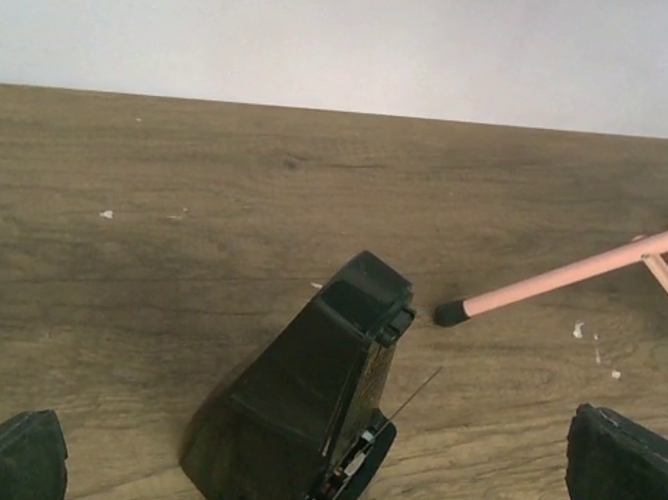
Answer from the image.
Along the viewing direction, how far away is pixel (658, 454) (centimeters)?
7.5
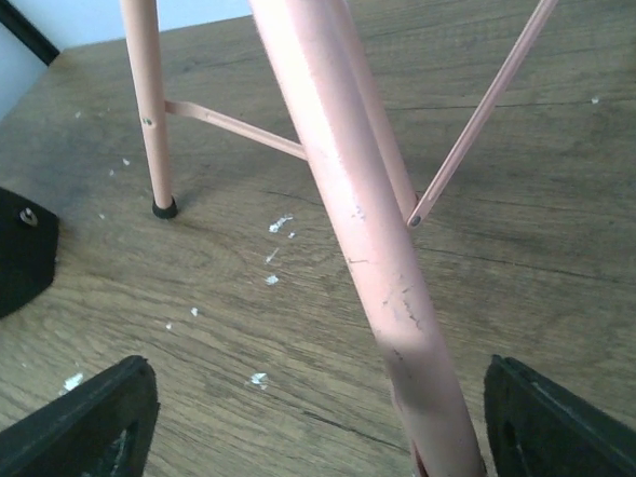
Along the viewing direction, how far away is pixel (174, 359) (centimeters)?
29.1
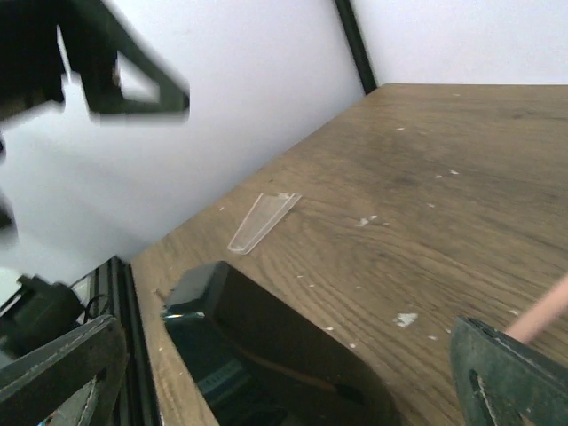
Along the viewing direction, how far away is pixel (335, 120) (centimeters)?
79.2
